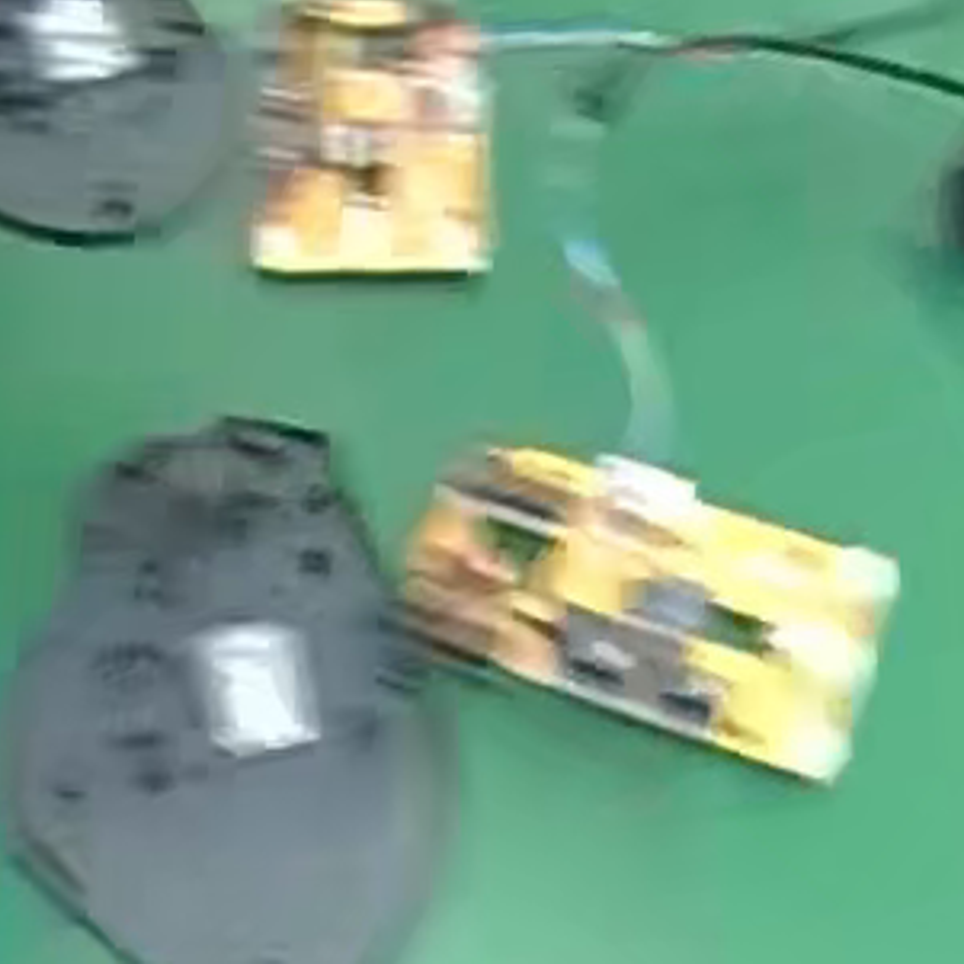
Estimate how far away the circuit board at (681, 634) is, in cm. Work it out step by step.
Edges: (421, 517), (876, 676)
Real size: about 8.6 cm
Size in pixels = sqrt((876 - 421)^2 + (676 - 517)^2) = 482 px
Focal length: about 2160 px
Depth = focal length * real size / size in pixels = 2160 * 8.6 / 482 = 38.5 cm
